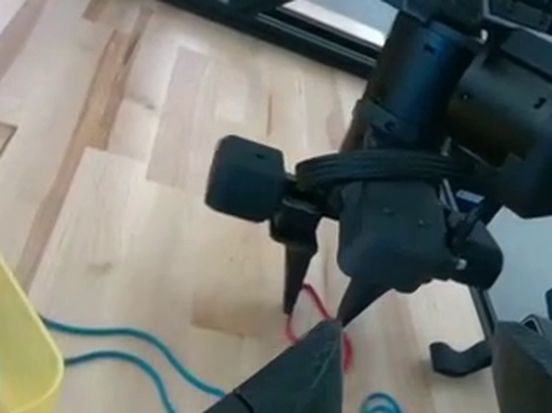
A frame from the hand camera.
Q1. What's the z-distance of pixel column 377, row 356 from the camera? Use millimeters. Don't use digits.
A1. Three hundred seventy-eight millimetres

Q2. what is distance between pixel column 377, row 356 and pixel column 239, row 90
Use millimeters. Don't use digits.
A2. Three hundred nine millimetres

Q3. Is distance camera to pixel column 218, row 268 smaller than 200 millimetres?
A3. No

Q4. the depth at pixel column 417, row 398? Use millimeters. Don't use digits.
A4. Three hundred sixty-one millimetres

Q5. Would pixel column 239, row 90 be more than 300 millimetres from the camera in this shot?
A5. Yes

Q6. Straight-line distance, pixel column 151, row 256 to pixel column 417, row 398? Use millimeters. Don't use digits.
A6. One hundred ninety-seven millimetres

